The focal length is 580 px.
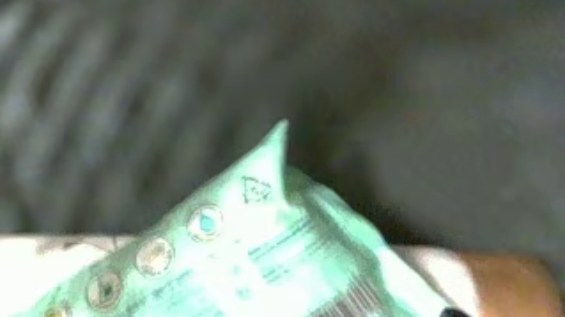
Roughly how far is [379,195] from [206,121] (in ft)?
0.24

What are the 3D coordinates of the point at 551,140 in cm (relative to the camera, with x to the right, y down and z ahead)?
(10.2, -0.7, 24.4)

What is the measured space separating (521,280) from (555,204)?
5.4 centimetres

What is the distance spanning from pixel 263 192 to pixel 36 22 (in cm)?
11.9

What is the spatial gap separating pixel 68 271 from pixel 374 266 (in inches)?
3.74

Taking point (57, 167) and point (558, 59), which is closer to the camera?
point (57, 167)

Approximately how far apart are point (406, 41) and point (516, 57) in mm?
42

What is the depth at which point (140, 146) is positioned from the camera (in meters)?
0.22

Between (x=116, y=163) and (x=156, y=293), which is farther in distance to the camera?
(x=116, y=163)

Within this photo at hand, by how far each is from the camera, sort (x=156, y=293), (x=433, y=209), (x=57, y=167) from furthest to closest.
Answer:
(x=433, y=209) → (x=57, y=167) → (x=156, y=293)

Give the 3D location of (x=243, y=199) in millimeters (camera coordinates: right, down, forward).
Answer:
(-12, 12, 167)

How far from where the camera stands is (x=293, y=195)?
17.1 centimetres

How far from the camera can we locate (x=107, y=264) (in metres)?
0.17

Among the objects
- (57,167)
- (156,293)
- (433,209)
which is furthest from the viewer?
(433,209)

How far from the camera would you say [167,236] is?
0.545ft

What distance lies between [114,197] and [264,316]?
8.7 centimetres

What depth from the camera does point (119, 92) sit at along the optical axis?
0.723 feet

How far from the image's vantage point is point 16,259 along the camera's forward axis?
173 millimetres

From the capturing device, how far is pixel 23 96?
0.21 metres

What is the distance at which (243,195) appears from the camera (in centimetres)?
16.7

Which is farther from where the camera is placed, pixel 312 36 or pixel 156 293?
pixel 312 36

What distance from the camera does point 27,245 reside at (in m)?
0.18

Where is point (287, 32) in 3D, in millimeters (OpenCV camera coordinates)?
(1, -49, 226)
